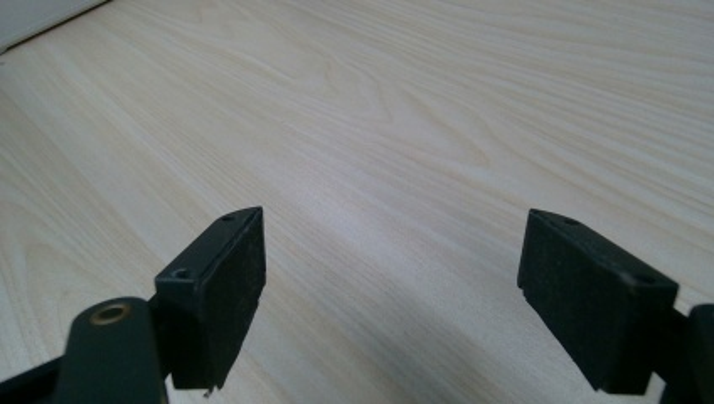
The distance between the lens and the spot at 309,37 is 9.8 in.
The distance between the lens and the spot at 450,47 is 9.0 in.
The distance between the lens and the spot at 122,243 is 6.7 in.
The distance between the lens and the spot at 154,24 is 11.0 in.
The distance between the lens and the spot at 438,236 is 6.2 in.
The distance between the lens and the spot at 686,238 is 5.8 in.
